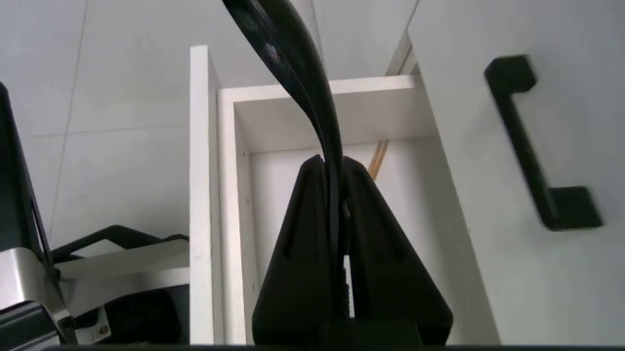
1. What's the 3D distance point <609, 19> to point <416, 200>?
306 millimeters
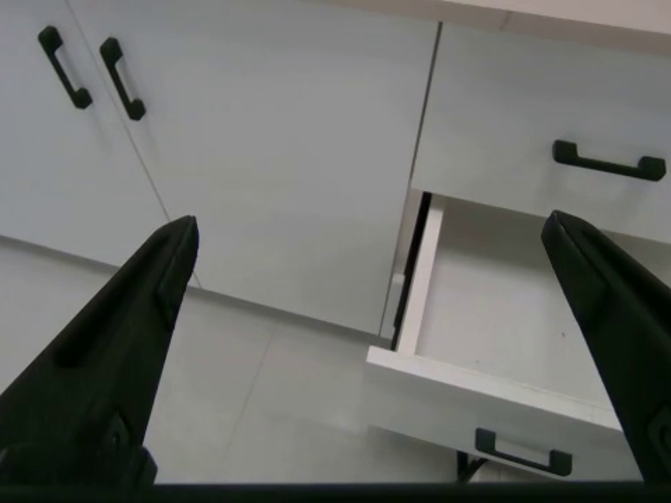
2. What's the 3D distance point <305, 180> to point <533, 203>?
273 millimeters
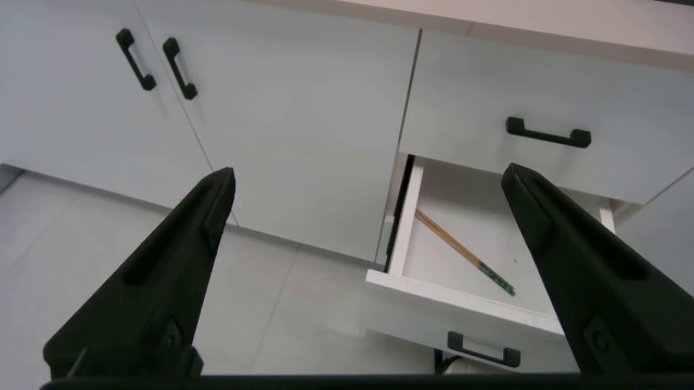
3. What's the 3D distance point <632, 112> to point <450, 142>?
210 millimeters
